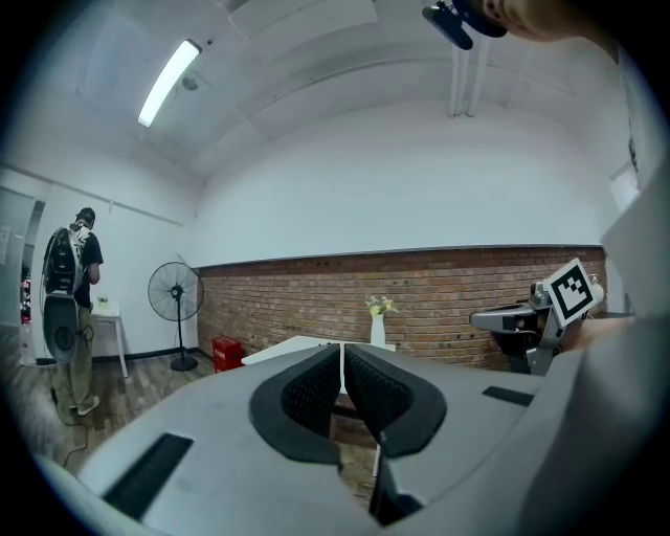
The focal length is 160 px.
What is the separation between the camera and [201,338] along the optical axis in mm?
1928

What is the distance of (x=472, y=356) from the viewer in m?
0.862

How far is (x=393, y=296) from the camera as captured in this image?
1141mm

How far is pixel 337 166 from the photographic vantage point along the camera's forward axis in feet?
4.275

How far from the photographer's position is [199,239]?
2.006 meters

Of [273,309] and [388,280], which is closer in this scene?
[388,280]

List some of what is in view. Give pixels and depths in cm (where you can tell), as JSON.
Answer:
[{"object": "standing fan", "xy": [174, 297]}, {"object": "red box", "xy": [225, 352], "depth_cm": 132.7}]

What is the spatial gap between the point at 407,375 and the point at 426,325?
3.924ft

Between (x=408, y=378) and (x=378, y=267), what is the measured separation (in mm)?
1185

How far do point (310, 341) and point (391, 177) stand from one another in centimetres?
142.8

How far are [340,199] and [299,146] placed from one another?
3.247 feet

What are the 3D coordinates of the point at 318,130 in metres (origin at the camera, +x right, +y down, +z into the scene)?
(-0.222, -1.577, 1.478)

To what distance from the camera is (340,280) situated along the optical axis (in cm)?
130.1

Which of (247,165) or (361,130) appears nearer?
(361,130)

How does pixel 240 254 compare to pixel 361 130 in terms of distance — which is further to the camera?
pixel 240 254

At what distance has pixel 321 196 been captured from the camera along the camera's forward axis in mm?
1309

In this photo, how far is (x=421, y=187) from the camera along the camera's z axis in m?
1.033

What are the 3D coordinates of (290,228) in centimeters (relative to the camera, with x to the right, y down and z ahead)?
(-42.8, -34.9, 137.2)
